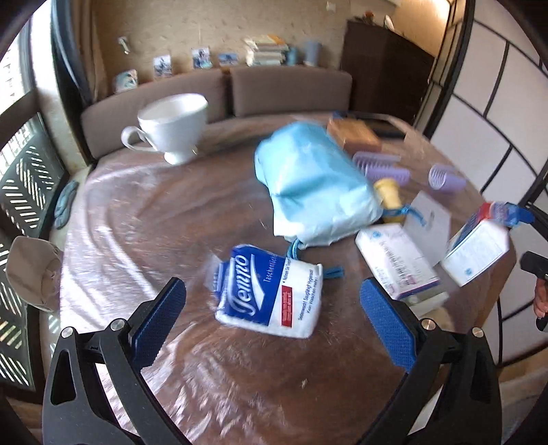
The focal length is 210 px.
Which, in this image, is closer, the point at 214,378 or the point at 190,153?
the point at 214,378

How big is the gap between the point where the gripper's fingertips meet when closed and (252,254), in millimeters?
20

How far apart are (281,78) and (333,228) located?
130.0 cm

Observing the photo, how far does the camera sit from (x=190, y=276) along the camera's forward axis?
150mm

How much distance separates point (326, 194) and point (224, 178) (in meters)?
0.114

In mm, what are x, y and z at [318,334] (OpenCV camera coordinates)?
(32, 78, 130)

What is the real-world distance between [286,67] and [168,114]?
1.203 m

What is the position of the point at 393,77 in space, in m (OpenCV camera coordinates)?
(0.929, -1.125, 1.114)

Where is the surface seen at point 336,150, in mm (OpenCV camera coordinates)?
(55, -63, 166)

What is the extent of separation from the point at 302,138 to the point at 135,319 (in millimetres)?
170

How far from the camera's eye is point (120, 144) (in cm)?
93.9

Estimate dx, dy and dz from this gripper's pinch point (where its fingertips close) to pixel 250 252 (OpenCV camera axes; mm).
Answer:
(-14, -16, 4)

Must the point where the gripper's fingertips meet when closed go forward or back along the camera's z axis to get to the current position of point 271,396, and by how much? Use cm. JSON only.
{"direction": "back", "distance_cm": 2.9}

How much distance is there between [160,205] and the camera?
0.191 m

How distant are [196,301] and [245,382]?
0.068m

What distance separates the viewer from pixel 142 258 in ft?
0.506

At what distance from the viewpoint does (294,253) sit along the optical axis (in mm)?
161

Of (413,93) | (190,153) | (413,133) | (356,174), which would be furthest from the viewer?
(413,93)

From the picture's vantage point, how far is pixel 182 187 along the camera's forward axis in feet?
0.682

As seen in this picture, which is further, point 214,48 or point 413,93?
point 413,93

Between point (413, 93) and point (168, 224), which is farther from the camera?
point (413, 93)

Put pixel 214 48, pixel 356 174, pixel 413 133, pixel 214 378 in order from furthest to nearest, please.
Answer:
pixel 214 48 → pixel 413 133 → pixel 356 174 → pixel 214 378

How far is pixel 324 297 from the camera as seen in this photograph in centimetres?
14.8

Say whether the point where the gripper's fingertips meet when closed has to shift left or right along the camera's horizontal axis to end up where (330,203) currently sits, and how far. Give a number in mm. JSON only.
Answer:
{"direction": "right", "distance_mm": 45}

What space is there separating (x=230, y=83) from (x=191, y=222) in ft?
4.001

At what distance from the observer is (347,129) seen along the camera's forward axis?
0.224 m

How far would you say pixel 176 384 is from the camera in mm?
98
